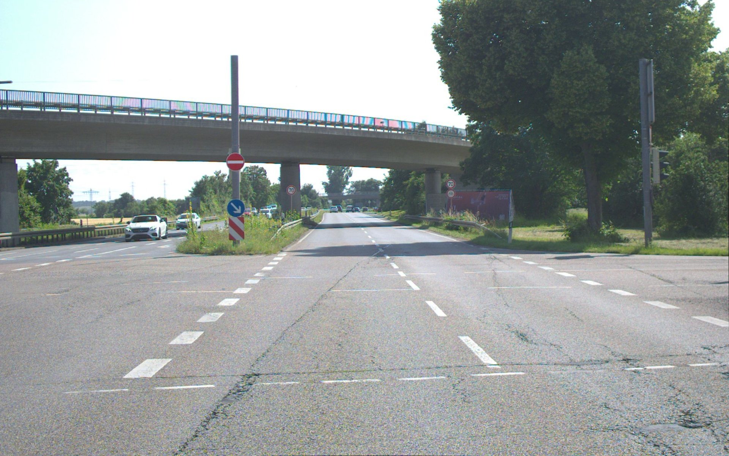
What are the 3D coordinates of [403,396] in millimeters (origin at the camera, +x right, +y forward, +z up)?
(336, 10542, -1391)

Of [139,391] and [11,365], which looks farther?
[11,365]

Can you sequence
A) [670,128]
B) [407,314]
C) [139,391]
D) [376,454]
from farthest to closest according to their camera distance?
[670,128]
[407,314]
[139,391]
[376,454]

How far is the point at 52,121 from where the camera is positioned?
6952cm

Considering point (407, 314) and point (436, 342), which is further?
point (407, 314)

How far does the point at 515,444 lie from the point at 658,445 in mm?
920

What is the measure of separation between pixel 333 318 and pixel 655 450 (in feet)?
32.3

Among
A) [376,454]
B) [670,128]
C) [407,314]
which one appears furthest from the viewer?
[670,128]

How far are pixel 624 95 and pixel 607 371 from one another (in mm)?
40663

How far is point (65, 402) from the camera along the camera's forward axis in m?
10.1

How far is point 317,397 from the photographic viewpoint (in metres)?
10.4

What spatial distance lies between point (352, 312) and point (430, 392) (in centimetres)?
810

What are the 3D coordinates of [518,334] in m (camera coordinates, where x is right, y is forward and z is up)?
(1.87, 15.57, -1.33)

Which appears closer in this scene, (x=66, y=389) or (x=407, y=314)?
(x=66, y=389)

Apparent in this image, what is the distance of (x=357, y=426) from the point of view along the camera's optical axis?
9089 mm

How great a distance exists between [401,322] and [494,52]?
119ft

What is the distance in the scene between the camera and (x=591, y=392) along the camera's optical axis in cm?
1068

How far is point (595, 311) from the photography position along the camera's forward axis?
61.9ft

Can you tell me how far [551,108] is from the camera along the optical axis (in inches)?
2111

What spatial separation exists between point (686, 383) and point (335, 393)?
3069mm

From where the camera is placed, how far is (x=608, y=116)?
4985 centimetres

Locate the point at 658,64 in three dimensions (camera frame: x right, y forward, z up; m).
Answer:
(9.69, 42.57, 5.18)

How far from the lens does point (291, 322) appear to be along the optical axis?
17.3 m
